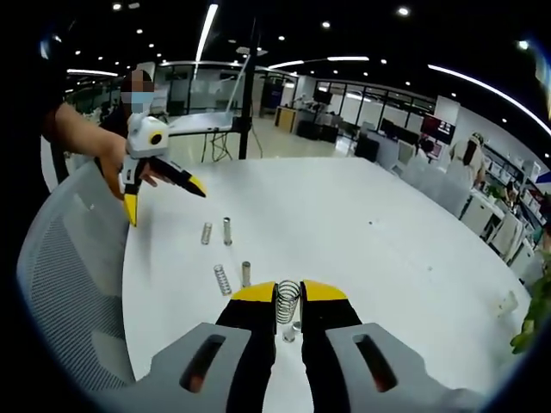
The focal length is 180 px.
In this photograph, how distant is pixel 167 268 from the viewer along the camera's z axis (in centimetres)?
25.4

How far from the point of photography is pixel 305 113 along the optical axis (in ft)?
14.912

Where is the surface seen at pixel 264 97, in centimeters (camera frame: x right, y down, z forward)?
(-57.9, -344.7, 521.9)

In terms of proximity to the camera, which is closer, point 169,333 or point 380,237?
point 169,333

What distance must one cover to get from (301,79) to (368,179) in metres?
5.998

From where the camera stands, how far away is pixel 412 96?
349.1 cm

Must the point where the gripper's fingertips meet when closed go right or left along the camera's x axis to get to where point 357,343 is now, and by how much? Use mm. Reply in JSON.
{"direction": "right", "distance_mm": 25}

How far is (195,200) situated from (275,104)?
5.953 meters

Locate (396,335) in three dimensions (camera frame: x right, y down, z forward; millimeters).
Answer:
(187, 216, 196)

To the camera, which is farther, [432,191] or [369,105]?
[369,105]

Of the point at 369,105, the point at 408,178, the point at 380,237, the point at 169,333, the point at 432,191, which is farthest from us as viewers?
the point at 369,105

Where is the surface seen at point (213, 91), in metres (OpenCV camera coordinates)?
(-1.990, -3.252, 4.316)

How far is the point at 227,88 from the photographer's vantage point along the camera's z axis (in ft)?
14.466

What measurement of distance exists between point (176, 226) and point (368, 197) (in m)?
0.606

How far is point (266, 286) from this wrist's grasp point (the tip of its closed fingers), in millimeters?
31

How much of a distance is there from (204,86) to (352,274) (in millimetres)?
5735

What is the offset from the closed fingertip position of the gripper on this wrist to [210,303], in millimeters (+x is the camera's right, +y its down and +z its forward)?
(-110, 85, 99)

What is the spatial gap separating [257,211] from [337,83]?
20.972ft

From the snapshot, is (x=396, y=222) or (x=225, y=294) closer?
(x=225, y=294)

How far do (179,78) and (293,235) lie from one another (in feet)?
19.247

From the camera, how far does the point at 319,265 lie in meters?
0.325

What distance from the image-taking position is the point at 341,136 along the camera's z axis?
16.945 ft

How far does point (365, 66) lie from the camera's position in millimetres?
3761

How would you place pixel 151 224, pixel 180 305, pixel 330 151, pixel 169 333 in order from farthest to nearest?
1. pixel 330 151
2. pixel 151 224
3. pixel 180 305
4. pixel 169 333

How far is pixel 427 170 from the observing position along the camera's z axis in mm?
852

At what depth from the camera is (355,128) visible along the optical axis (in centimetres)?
489.8

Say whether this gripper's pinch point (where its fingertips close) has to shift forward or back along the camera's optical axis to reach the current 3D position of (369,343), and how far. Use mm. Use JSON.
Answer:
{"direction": "back", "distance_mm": 79}
